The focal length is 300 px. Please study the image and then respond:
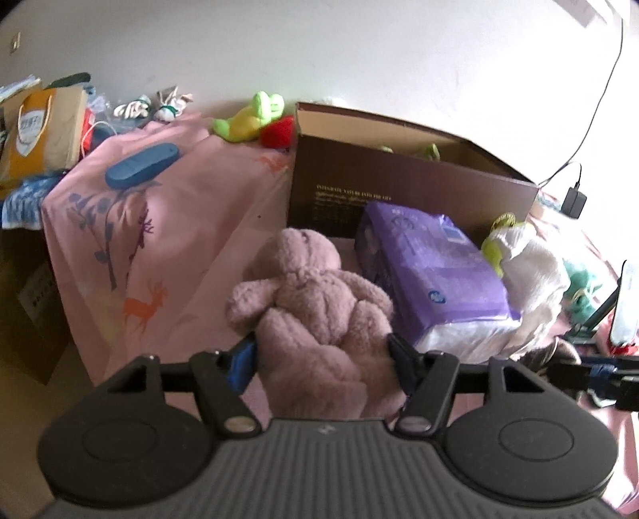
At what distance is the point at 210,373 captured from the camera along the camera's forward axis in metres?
0.080

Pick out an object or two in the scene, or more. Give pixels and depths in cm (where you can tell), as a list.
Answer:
- brown cardboard box [399,187]: 28.5 cm
- pink plush bear [312,295]: 13.4 cm
- paper bag [40,135]
- blue case [142,165]: 39.4 cm
- green-yellow plush [255,119]: 54.6 cm

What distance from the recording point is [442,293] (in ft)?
0.616

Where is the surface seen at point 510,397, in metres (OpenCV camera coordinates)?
(0.048, 0.036, 0.062)

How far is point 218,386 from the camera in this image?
0.073 meters

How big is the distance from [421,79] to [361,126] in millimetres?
327

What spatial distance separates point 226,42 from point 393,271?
0.744 metres

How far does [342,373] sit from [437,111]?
0.740m

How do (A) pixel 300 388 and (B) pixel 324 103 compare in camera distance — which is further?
(B) pixel 324 103

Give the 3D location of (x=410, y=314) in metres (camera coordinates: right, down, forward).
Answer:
(0.053, 0.033, 0.189)

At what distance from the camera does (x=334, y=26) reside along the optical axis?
0.540 meters

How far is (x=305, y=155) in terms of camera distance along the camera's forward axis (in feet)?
0.874

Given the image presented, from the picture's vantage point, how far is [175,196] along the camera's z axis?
364mm

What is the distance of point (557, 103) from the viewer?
55.2 cm

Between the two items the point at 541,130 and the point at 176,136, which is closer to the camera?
the point at 176,136

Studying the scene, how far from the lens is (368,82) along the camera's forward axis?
24.50 inches

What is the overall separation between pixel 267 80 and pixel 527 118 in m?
0.705
